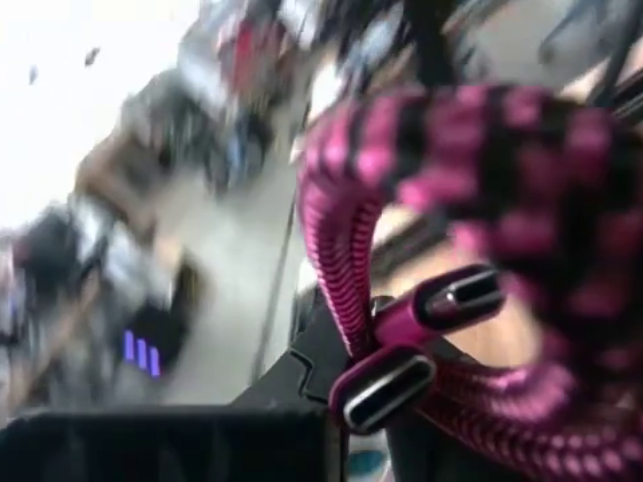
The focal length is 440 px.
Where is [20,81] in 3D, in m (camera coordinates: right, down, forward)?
(-2.300, -1.224, 3.345)

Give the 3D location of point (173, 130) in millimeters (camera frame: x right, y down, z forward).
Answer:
(-1349, -1007, 3982)

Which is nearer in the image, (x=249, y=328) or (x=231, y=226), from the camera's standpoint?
(x=249, y=328)

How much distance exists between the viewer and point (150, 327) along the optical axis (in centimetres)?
362.0

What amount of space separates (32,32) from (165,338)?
2.54 m

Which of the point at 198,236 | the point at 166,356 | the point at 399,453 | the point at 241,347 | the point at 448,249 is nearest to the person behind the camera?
the point at 399,453

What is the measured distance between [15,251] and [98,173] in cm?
91.1

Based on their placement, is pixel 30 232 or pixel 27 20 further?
pixel 30 232

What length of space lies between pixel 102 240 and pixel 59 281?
1.569 feet

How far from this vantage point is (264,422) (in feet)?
0.11

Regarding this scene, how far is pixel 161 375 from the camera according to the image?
11.662 ft

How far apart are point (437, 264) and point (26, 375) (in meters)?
3.88

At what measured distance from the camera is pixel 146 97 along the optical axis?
380.3 cm

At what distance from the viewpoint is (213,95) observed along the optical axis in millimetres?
3961

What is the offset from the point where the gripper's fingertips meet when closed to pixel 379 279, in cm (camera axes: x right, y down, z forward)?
(8.3, 4.2, 60.0)

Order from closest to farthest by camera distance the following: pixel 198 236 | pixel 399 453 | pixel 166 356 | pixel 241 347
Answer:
1. pixel 399 453
2. pixel 241 347
3. pixel 166 356
4. pixel 198 236

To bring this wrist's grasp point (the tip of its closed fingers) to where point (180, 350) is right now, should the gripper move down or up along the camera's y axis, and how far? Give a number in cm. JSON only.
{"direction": "down", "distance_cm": 88.3}

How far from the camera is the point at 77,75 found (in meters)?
3.52

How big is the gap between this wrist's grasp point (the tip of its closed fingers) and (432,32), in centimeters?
39.9

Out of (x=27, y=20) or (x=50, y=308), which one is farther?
(x=50, y=308)

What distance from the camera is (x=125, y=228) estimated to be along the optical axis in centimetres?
394.5

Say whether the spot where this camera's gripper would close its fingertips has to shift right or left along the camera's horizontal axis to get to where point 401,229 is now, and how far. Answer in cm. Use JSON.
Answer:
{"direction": "right", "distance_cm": 12.4}

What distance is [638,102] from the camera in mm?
520

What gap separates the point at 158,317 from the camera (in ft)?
12.06

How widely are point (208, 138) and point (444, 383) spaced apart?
14.037 feet

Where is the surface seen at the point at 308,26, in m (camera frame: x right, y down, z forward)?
(-0.101, -1.707, 3.448)

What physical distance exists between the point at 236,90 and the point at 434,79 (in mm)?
3820
